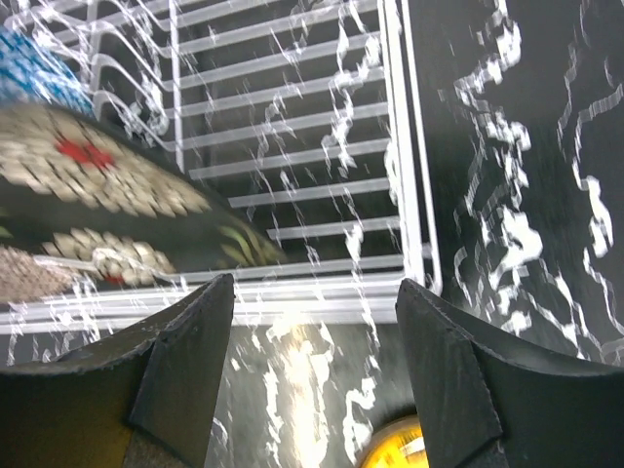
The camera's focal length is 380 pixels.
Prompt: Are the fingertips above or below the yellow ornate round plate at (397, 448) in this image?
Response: above

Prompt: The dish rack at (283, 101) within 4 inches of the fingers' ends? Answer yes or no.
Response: no

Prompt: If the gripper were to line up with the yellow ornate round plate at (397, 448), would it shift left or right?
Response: right

